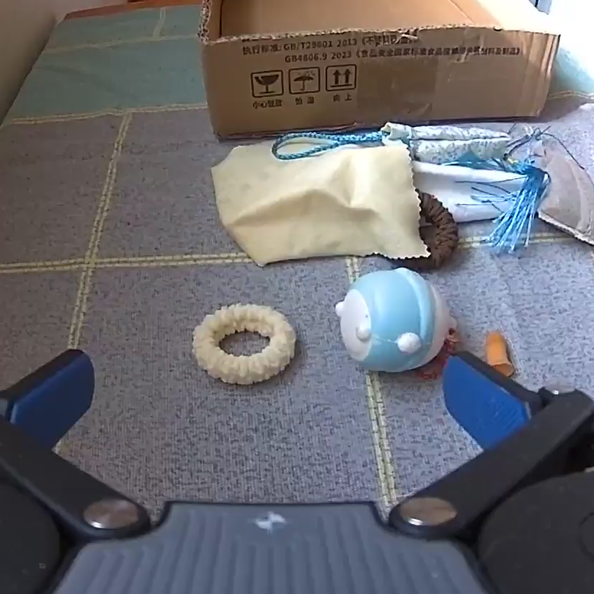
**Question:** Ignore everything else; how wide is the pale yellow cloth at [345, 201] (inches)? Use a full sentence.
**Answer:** The pale yellow cloth at [345, 201] is roughly 2.2 inches across.

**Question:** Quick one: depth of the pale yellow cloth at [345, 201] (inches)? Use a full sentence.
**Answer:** The pale yellow cloth at [345, 201] is at a depth of 10.9 inches.

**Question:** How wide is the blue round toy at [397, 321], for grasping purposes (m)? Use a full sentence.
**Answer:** The blue round toy at [397, 321] has a width of 0.046 meters.

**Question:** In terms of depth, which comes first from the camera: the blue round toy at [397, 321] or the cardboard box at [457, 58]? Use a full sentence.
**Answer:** Of the blue round toy at [397, 321] and the cardboard box at [457, 58], nearest the camera position is the blue round toy.

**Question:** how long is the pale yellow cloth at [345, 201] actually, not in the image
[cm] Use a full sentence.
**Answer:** The actual length of the pale yellow cloth at [345, 201] is close to 11.3 centimeters.

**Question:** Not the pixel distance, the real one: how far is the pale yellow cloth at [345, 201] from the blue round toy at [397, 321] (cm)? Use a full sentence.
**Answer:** The actual distance between the pale yellow cloth at [345, 201] and the blue round toy at [397, 321] is close to 8.4 centimeters.

